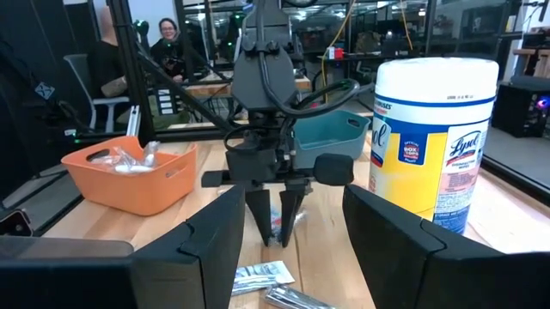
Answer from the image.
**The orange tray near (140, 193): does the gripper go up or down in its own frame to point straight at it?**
In the end effector's frame, pointing straight at the orange tray near (140, 193) requires the gripper to move down.

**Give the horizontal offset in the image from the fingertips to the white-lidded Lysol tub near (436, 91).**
The horizontal offset in the image from the tool tip to the white-lidded Lysol tub near (436, 91) is 125 mm right.

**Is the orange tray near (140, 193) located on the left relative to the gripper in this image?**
yep

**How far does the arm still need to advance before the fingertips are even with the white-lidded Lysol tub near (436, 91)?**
Projected onto the approach axis, the distance from the fingertips to the white-lidded Lysol tub near (436, 91) comes to 141 mm.

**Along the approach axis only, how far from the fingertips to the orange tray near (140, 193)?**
The approach-axis offset between the TCP and the orange tray near (140, 193) is 261 mm.

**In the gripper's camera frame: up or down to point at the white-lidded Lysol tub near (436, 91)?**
To aim directly at the white-lidded Lysol tub near (436, 91), the end effector must shift, in its own camera frame, up.

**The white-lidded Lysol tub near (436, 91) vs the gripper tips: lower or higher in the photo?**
In the photo, the white-lidded Lysol tub near (436, 91) appears higher than the gripper tips.

